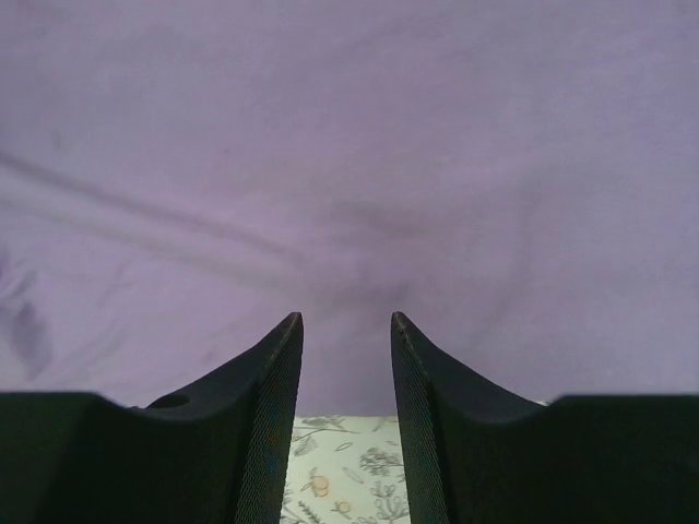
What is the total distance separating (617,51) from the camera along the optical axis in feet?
0.59

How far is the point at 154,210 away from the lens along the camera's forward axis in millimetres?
241

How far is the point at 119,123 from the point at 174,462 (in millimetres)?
237

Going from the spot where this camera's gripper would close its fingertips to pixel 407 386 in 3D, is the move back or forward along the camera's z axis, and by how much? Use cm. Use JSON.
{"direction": "back", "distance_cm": 4.7}

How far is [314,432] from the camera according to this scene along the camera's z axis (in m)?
0.24

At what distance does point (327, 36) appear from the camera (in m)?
0.20

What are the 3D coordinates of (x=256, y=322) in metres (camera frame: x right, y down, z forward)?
(-0.052, 0.031, 0.240)

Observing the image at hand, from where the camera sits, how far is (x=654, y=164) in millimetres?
185

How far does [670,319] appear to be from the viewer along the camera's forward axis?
195 millimetres

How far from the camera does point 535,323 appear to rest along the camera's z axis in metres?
0.21

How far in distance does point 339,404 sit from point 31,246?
0.21 metres

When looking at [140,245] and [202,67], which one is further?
[140,245]

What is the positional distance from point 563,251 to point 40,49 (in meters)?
0.30

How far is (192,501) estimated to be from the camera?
5.6cm

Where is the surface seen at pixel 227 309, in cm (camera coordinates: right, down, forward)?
(-6.9, 2.4, 24.2)

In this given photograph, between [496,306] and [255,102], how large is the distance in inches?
6.24

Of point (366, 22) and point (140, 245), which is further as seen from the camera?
point (140, 245)

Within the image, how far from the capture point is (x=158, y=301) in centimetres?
25.1

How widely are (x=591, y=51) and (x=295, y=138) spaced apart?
13.8 centimetres

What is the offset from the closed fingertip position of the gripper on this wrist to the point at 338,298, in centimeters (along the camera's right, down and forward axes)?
(-0.5, -0.2, 7.8)

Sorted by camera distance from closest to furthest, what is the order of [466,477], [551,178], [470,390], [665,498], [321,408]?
[665,498], [466,477], [470,390], [551,178], [321,408]

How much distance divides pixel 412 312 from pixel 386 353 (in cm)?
2.7

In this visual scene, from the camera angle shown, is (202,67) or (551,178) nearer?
(551,178)

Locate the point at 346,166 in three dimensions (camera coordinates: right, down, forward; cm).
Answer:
(-0.2, -5.0, 21.4)

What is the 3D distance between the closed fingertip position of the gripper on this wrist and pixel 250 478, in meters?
0.08

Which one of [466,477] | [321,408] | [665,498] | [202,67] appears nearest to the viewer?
[665,498]

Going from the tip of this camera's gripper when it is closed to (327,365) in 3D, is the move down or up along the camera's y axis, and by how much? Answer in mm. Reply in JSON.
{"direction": "down", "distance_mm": 35}
